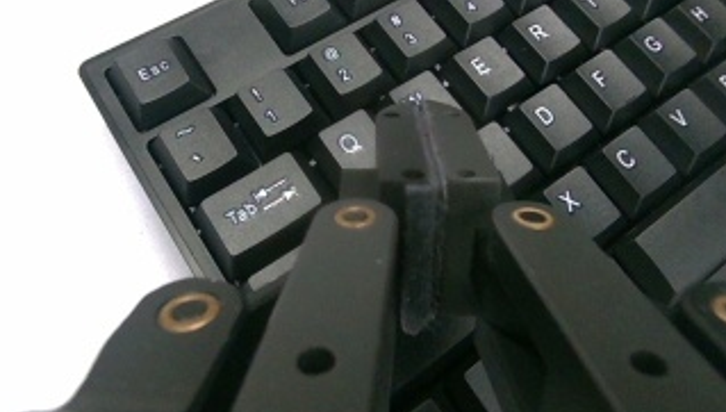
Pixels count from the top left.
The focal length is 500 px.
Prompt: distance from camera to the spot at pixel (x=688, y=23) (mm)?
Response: 124 mm

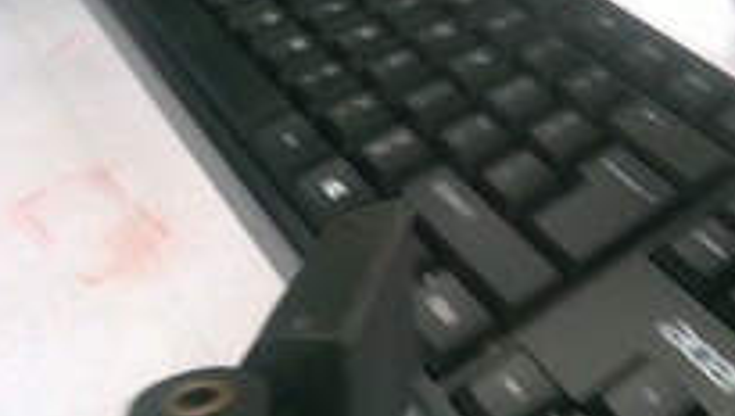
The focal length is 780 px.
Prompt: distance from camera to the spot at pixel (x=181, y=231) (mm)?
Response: 228 mm

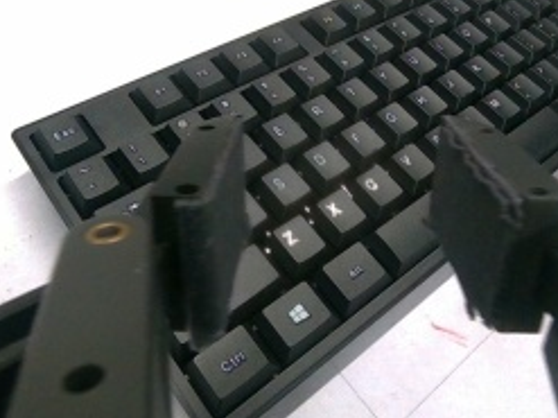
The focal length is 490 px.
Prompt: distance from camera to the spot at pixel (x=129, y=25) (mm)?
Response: 236 mm

